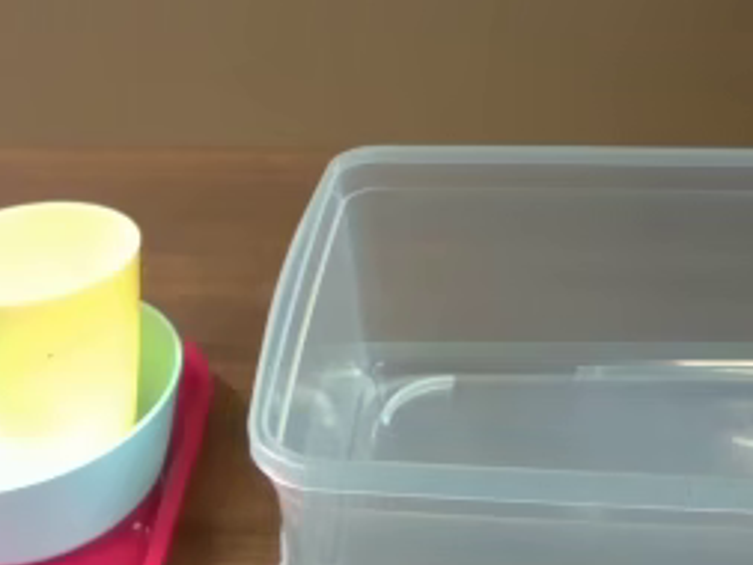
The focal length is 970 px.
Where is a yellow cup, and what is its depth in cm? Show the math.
Location: (25, 275)
Edges: (26, 206), (26, 438)
Apparent size = 438 - 206 = 232 px
Real size: about 8.4 cm
Distance = focal length * real size / apparent size = 970 * 8.4 / 232 = 35.1 cm
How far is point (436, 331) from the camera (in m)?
0.415
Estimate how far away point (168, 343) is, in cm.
36.3
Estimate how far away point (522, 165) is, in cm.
37.4
